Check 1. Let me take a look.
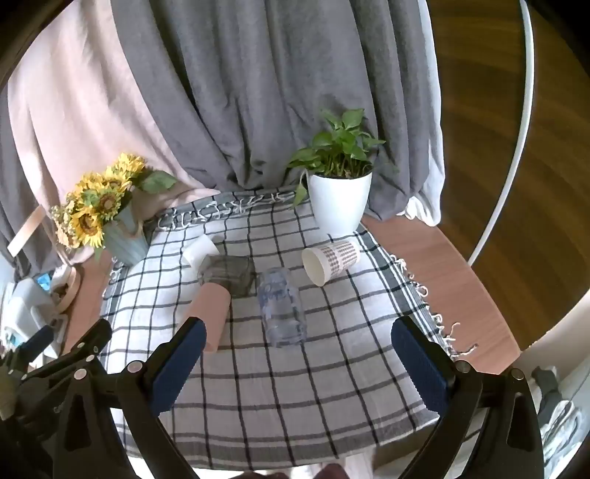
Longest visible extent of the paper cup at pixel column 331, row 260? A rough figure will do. It's about 0.11 m long.
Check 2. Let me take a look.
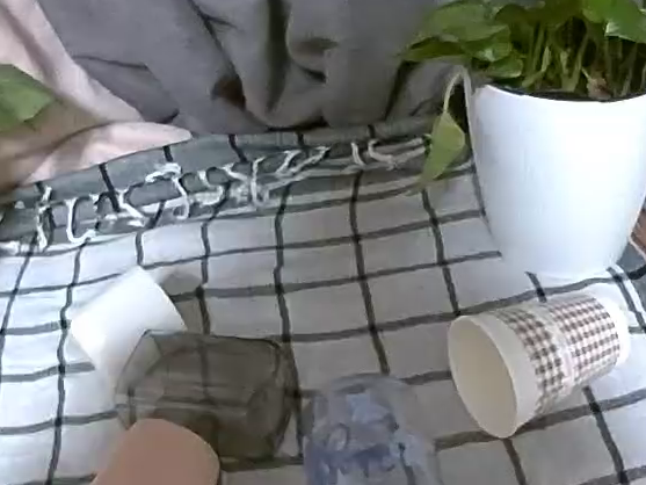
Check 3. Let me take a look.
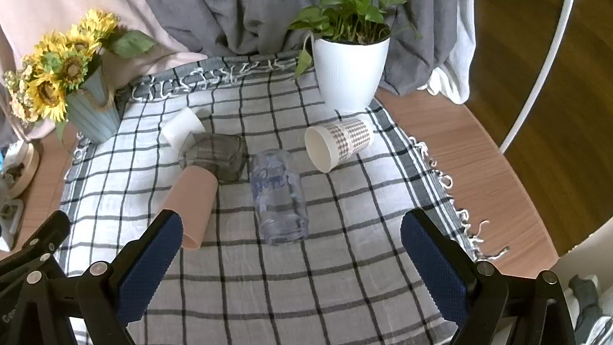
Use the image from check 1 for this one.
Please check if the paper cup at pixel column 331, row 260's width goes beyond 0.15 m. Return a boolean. false
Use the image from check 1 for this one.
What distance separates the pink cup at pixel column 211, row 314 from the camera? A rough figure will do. The camera is 0.33 m from the pink cup at pixel column 211, row 314.
